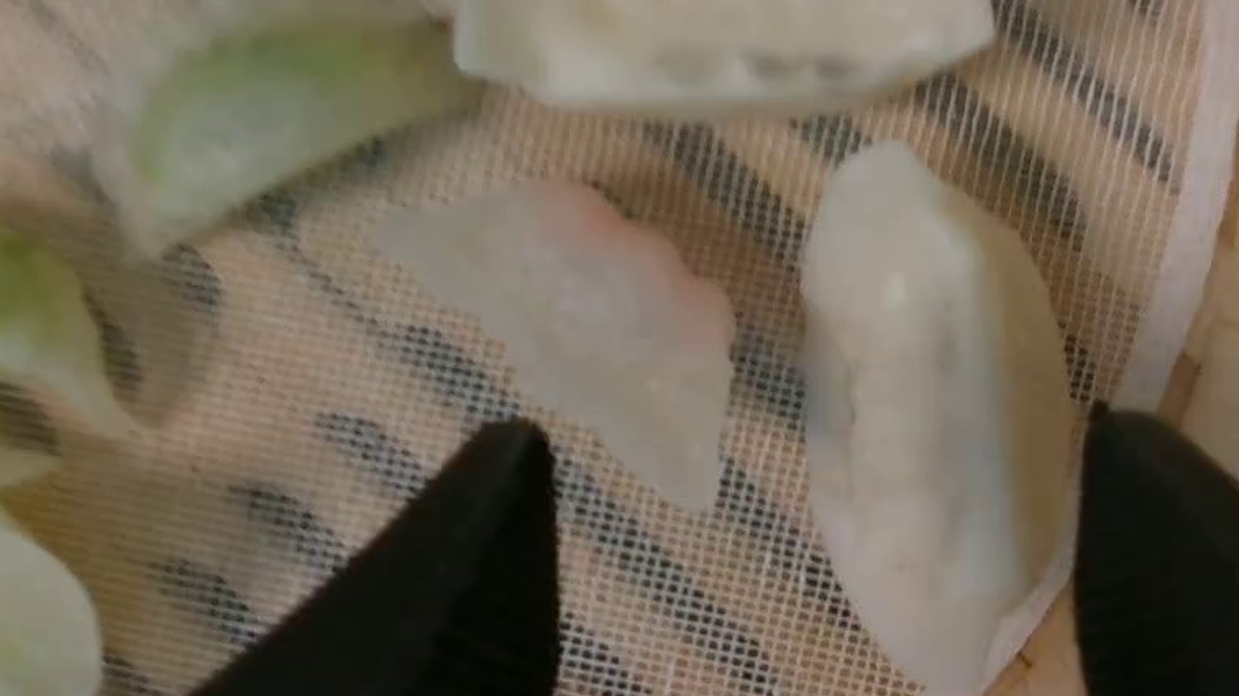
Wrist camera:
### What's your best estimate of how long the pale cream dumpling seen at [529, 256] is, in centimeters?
approximately 4.4cm

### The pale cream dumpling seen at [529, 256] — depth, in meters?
approximately 0.183m

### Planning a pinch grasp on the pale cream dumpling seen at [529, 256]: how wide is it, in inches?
approximately 1.0in

